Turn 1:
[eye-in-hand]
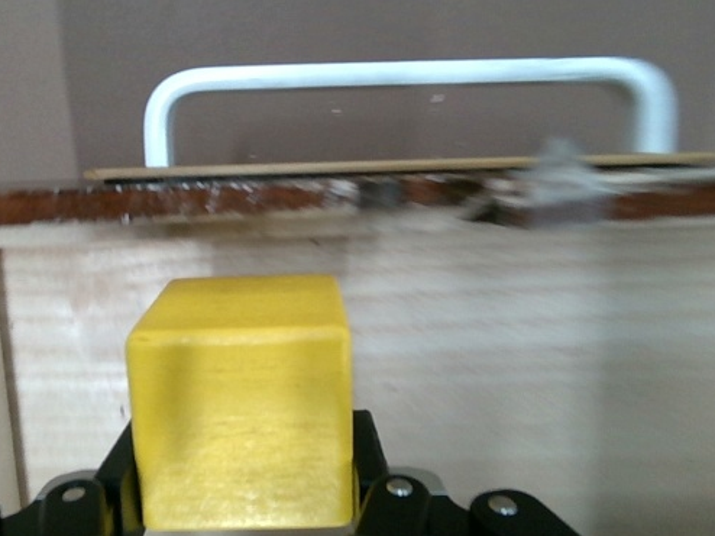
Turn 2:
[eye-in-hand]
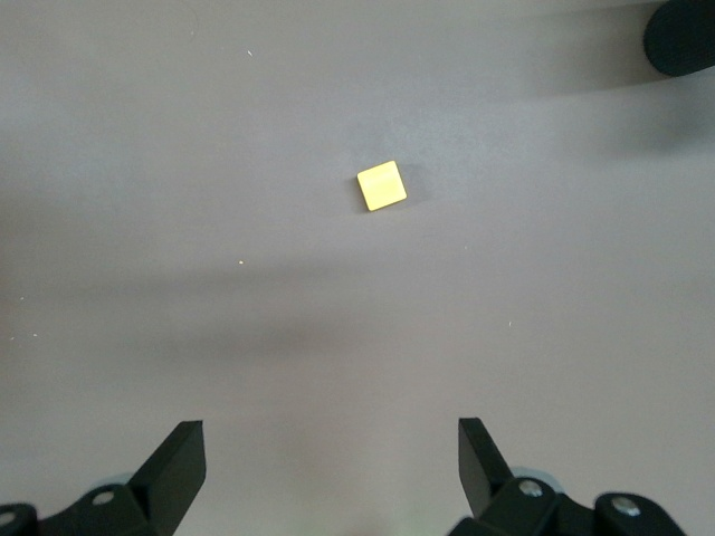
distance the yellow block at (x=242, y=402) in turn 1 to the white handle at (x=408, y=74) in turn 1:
10.9 centimeters.
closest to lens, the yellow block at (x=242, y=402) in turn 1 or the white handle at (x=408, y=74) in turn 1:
The yellow block.
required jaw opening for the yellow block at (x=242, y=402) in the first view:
4.7 centimeters.
